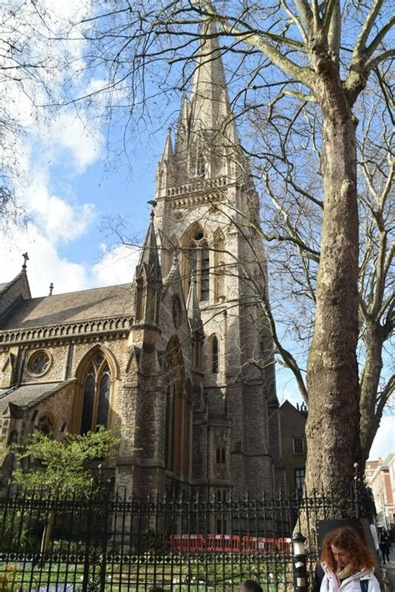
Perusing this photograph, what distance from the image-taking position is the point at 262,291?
12906 millimetres

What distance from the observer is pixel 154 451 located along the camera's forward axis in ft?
65.9

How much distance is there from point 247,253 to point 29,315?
15.2 meters

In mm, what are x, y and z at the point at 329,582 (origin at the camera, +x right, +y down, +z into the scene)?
(911, 1974, 3504)

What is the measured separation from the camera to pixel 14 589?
861 cm

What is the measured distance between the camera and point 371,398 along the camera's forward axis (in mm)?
10227

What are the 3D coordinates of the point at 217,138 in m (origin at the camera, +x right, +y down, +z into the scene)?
(0.51, -3.90, 12.62)

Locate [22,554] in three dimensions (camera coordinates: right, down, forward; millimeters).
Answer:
(-2671, 3946, 7773)

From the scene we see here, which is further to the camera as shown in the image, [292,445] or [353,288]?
[292,445]

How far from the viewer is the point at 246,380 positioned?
32.7m

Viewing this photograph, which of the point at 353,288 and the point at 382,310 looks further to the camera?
the point at 382,310

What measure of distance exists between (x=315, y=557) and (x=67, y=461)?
12583 millimetres

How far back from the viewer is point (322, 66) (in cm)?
791

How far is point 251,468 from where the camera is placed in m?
30.1

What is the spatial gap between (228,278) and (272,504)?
29015 mm

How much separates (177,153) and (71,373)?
48.4 feet

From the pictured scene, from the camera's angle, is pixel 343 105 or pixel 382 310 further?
pixel 382 310

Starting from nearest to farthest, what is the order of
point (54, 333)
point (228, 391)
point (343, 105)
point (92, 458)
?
point (343, 105) → point (92, 458) → point (54, 333) → point (228, 391)

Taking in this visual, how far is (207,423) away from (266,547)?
1897 cm

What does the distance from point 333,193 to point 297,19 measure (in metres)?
4.48

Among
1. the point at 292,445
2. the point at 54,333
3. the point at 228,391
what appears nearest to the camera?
the point at 54,333

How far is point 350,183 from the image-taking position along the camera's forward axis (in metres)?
7.60

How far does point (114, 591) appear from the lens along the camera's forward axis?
33.1ft
